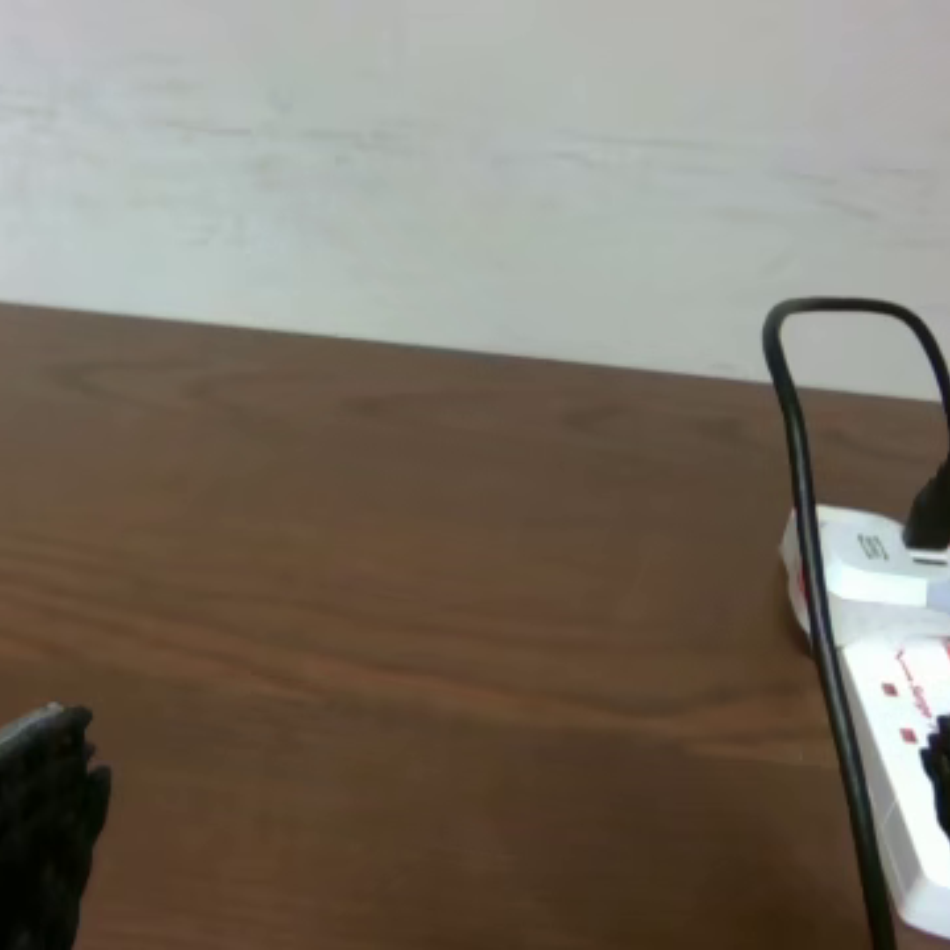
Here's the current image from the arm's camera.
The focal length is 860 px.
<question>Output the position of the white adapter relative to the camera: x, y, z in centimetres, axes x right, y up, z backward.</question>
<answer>(15.3, -4.6, -31.8)</answer>
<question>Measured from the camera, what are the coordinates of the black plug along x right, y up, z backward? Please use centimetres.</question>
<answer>(17.0, -1.6, -33.0)</answer>
